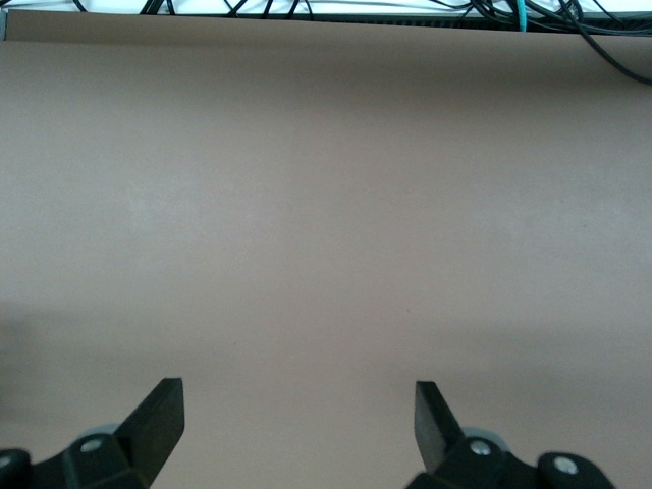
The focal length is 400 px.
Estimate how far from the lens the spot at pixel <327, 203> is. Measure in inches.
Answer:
19.7
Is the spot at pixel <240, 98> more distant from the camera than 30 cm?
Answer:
Yep.
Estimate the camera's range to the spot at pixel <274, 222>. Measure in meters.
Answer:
0.504
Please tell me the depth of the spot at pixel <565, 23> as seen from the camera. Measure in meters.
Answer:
0.497
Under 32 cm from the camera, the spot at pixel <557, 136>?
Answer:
Nope.
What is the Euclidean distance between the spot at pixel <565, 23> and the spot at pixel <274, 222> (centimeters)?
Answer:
44.9
